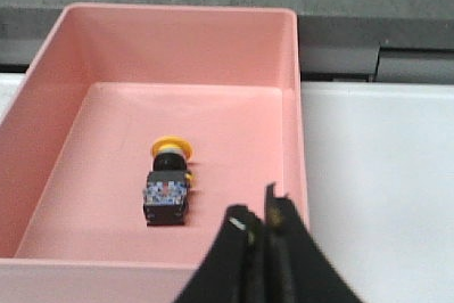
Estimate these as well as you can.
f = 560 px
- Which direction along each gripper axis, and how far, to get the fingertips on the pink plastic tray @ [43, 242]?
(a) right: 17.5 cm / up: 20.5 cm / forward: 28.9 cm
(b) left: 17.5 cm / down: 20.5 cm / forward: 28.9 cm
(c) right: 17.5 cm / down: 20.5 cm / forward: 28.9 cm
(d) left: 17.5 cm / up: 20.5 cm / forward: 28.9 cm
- b
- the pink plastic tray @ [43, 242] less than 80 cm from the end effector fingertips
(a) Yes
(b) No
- a
